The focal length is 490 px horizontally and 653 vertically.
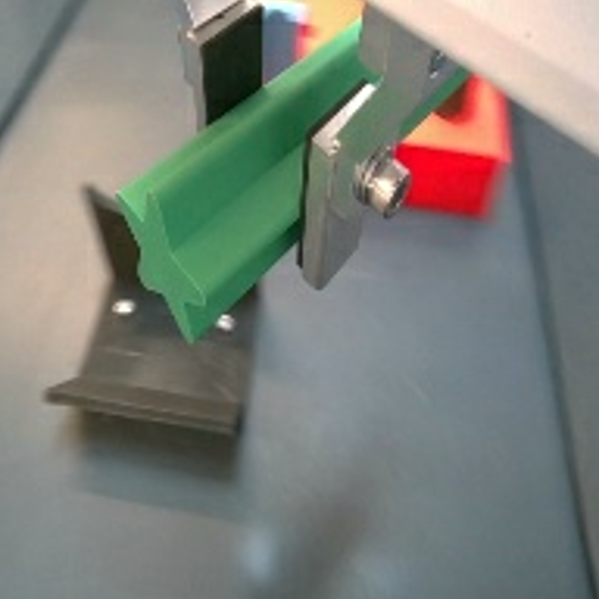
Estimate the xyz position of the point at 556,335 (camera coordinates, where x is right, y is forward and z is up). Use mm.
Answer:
(177, 352, -19)

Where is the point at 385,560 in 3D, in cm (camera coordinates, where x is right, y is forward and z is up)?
(4.9, 28.5, -11.3)

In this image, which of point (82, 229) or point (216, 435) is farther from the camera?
point (82, 229)

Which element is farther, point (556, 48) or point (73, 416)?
point (73, 416)

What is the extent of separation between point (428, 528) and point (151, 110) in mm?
380

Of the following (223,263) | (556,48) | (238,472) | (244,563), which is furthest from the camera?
(238,472)

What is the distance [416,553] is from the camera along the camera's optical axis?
0.288 meters

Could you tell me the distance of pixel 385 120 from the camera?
0.336 feet

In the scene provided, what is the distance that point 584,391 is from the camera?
322 millimetres

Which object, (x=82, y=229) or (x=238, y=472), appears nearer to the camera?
(x=238, y=472)

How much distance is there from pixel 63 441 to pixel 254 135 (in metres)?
0.252

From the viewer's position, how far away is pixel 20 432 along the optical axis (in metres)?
0.311

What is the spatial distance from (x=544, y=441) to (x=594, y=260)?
0.341ft

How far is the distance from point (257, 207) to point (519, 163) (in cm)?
38.4

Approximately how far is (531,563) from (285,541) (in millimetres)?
140

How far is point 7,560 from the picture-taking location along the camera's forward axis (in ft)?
0.896

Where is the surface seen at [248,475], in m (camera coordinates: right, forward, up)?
(-0.033, 0.305, -0.083)

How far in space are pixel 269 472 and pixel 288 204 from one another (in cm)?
20.3

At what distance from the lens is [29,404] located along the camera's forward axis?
0.322 metres

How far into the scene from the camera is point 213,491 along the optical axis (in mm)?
299

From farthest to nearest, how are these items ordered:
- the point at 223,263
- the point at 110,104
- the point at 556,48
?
the point at 110,104, the point at 223,263, the point at 556,48

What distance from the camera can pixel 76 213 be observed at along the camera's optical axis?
16.11 inches

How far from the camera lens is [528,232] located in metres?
0.409
